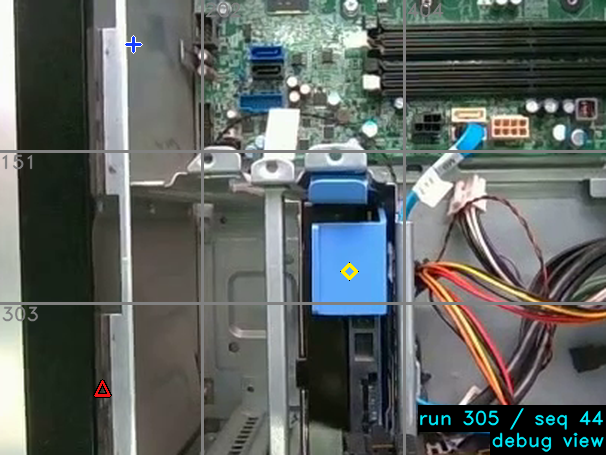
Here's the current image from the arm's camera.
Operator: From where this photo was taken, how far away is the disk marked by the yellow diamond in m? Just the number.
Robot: 0.165
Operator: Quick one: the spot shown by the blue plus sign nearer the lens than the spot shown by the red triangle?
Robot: No.
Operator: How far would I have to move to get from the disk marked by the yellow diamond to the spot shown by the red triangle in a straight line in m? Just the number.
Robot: 0.073
